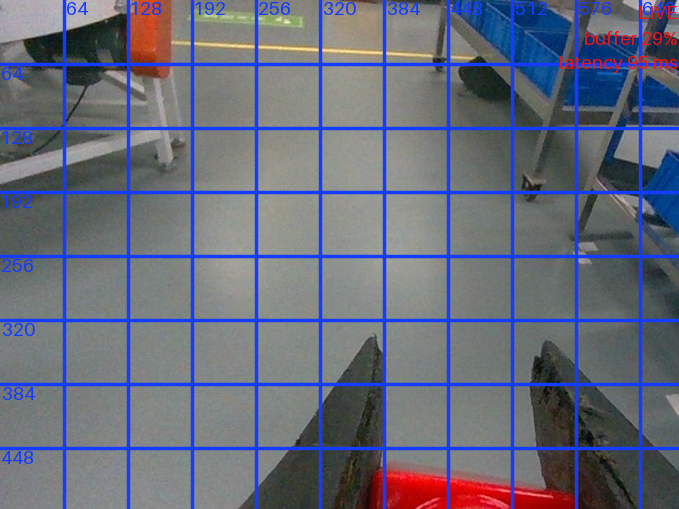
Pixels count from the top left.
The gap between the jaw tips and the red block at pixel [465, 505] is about three centimetres.
